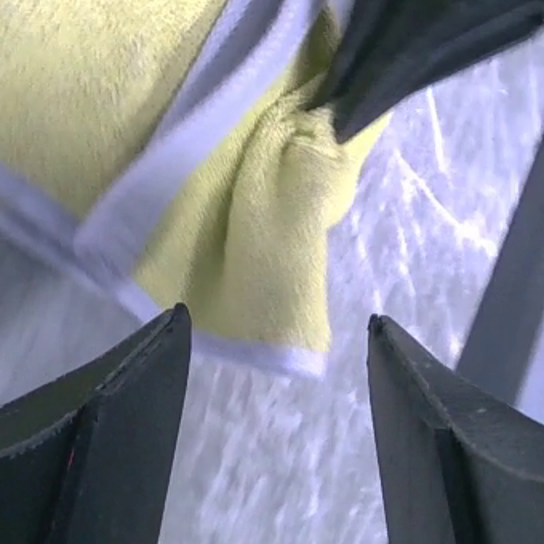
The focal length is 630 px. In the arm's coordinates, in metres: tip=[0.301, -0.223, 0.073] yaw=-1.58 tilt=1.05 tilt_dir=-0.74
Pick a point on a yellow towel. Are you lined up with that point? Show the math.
Yellow towel: pixel (7, 26)
Spot straight below the gripper: (150, 293)
Gap right in the picture ~ -0.036 m
Gap up in the picture ~ 0.070 m
Picture right, in the arm's axes = (cos(yaw), sin(yaw)) = (cos(-1.58), sin(-1.58)) = (-0.009, -1.000)
Picture up, in the arm's axes = (-sin(yaw), cos(yaw)) = (1.000, -0.009)
Move = gap right * picture right + gap up * picture up = -0.036 * (-0.009, -1.000) + 0.070 * (1.000, -0.009) = (0.070, 0.035) m
New position = tip + move = (0.301, -0.223) + (0.070, 0.035) = (0.371, -0.188) m
Distance to move = sqrt(0.070**2 + 0.035**2) = 0.078 m
Lined up (within 0.02 m)? 0.078 >= 0.02, so no
